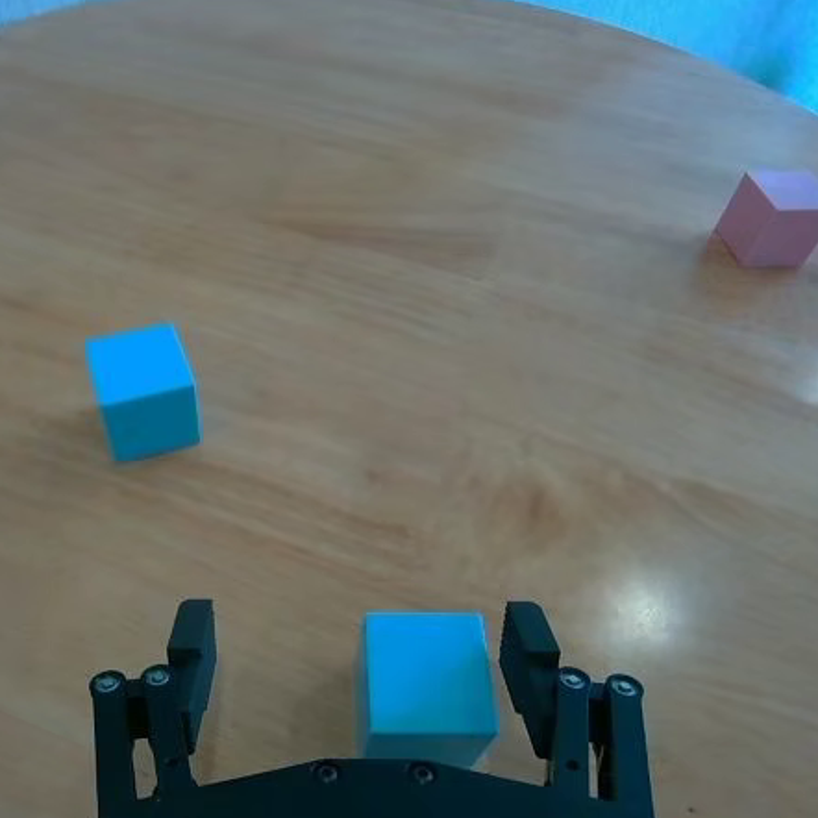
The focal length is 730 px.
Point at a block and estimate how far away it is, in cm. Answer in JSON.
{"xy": [143, 376], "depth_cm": 22.8}
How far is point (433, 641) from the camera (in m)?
0.177
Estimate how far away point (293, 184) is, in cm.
35.2
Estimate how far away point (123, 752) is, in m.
0.128
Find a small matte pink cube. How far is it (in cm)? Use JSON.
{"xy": [780, 213], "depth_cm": 30.4}
